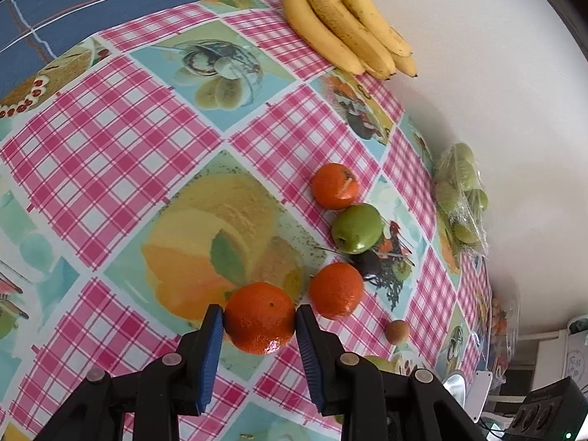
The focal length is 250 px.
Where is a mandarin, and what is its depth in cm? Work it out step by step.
Position in the image: (259, 317)
Endpoints: (260, 281), (260, 354)
Size in the image = 354 − 281 = 73 px
Actual size ≈ 3.6 cm
Distance = focal length × actual size / size in the image = 250 × 3.6 / 73 = 12.3 cm
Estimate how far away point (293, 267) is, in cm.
18.2
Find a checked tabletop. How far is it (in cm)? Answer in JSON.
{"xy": [101, 145], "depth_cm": 13.4}
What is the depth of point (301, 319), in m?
0.11
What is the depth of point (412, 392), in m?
0.06
